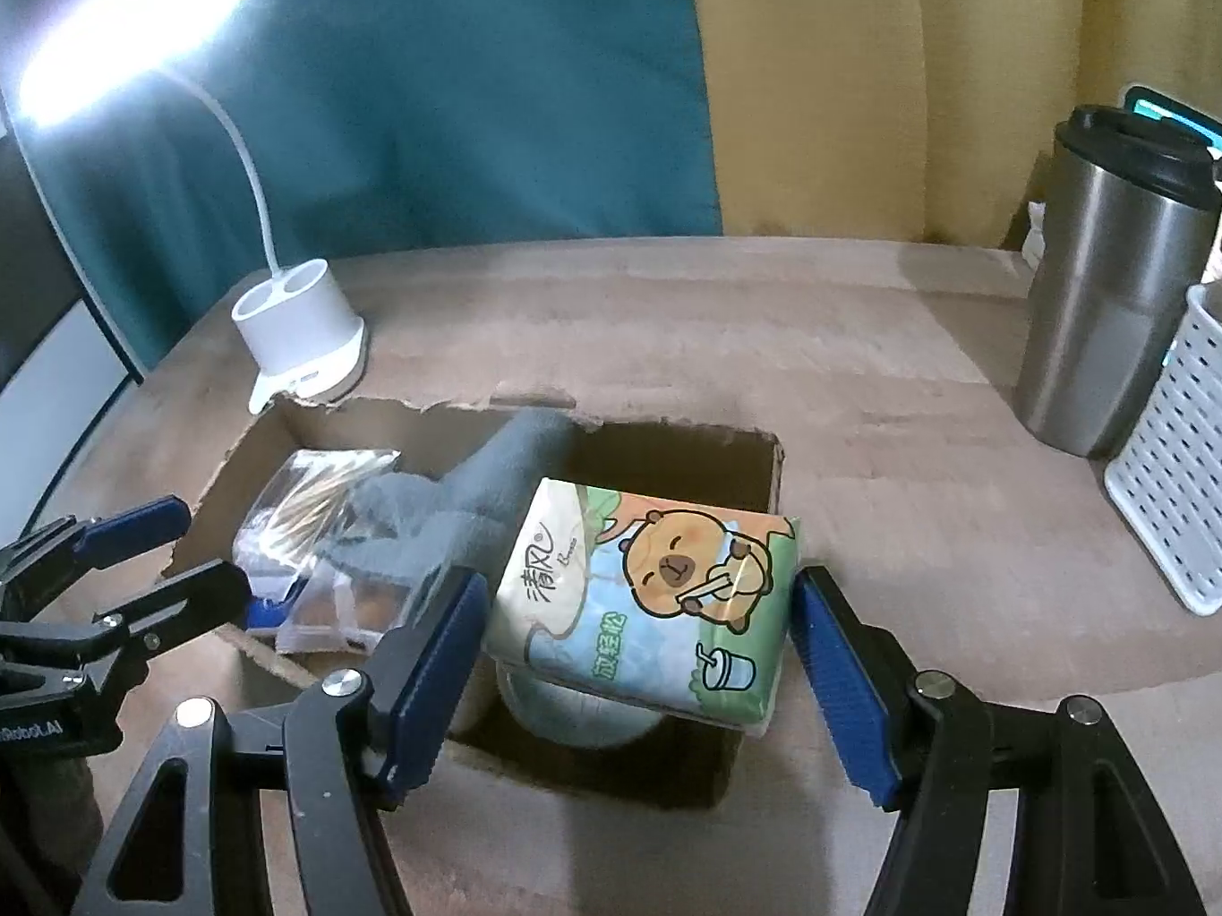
**I'm curious how long the cartoon bear is. Use a full sentence.**
From one end to the other, the cartoon bear is roughly 0.032 m.

**Tell me how far into the scene the cartoon bear sits, measured from the camera. Use a full sentence.**
Seen from the camera, the cartoon bear lies at a depth of 0.112 m.

**What's the depth to the white desk lamp? Use a full sentence.**
The camera depth at the white desk lamp is 0.365 m.

